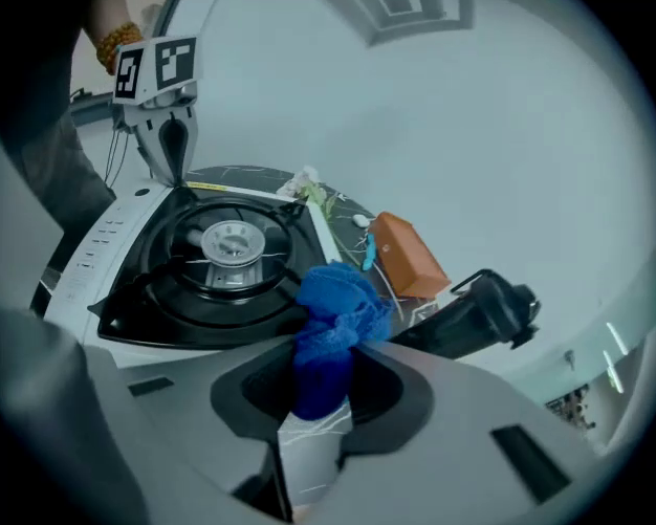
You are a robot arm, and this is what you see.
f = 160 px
what depth is pixel (353,328) at
(in centimetres) Number only.
9.7
what depth is pixel (298,263) at
(in centimetres) Number only.
16.1
what depth is pixel (215,202) at
(in centimetres) Number only.
17.1
